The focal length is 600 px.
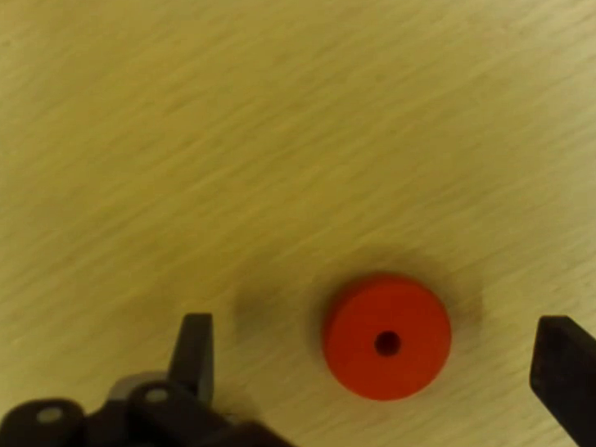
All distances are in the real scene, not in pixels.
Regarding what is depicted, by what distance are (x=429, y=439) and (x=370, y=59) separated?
0.12 m

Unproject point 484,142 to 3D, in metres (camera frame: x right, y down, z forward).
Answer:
(0.052, -0.023, 0.172)

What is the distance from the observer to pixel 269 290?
175 millimetres

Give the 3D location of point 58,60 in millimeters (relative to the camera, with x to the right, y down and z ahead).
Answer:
(-64, -44, 160)

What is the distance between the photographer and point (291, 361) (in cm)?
18.0

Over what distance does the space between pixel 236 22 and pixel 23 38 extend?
5.7 cm

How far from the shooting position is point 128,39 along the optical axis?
0.16 meters

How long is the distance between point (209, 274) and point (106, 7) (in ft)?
0.25

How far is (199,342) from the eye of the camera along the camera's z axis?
0.14m

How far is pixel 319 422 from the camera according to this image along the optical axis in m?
0.18

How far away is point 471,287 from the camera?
0.590ft

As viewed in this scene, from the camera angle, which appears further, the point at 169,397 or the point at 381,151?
the point at 381,151

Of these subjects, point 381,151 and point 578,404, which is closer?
point 578,404

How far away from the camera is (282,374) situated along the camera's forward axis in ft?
0.59

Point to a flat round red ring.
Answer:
(367, 308)

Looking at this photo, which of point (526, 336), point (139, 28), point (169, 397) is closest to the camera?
point (169, 397)

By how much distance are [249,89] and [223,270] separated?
52 millimetres

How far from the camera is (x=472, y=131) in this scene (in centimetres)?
17.1
